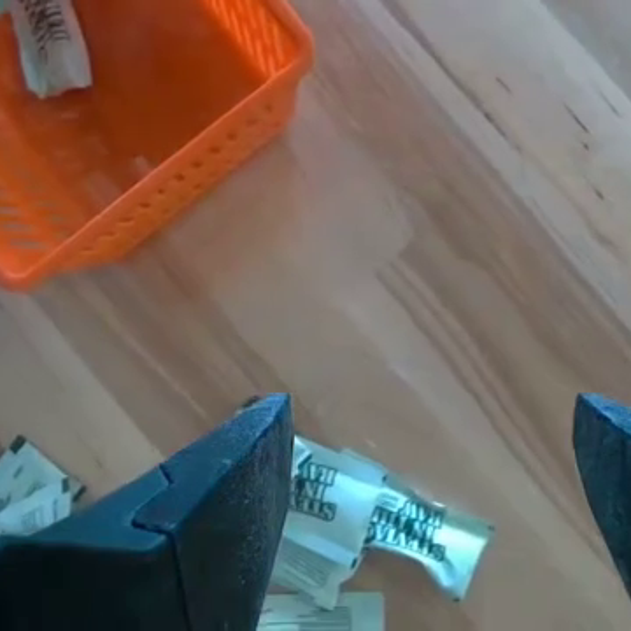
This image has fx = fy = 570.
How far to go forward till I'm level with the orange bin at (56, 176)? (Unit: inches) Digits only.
5.0
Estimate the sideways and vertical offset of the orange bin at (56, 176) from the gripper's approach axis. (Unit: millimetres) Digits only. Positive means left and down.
(+138, -31)
